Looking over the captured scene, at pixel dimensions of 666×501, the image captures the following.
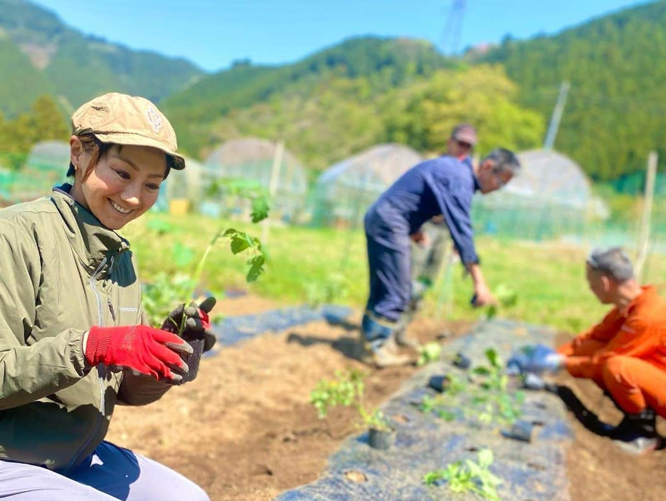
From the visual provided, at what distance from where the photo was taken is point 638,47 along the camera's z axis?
69632 millimetres

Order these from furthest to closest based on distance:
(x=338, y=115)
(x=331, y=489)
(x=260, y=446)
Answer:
(x=338, y=115) → (x=260, y=446) → (x=331, y=489)

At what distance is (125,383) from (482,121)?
37821 millimetres

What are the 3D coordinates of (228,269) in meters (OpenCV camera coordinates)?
(-1.37, 0.25, 7.62)

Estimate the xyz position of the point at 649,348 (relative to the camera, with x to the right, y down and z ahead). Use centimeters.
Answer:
(157, 49, 288)

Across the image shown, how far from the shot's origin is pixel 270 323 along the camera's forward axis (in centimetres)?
511

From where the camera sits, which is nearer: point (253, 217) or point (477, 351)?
point (253, 217)

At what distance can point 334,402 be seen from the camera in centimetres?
326

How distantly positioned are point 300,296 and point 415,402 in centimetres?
335

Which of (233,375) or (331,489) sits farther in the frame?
(233,375)

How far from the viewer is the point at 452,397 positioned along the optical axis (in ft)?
11.9

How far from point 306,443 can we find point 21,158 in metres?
10.2

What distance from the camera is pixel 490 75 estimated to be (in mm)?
41199

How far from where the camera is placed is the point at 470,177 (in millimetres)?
3906

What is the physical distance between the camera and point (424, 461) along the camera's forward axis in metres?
2.67

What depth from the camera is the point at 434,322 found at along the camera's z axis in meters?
6.36

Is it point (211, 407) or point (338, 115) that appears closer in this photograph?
point (211, 407)

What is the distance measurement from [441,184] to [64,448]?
300 cm

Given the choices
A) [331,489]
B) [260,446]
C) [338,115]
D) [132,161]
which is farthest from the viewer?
[338,115]

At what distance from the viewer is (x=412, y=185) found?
3.99 meters

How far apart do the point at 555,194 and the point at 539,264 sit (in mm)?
10383

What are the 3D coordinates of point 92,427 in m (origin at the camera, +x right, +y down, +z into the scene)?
(-0.58, 0.43, 1.39)

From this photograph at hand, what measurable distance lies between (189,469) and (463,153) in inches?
129
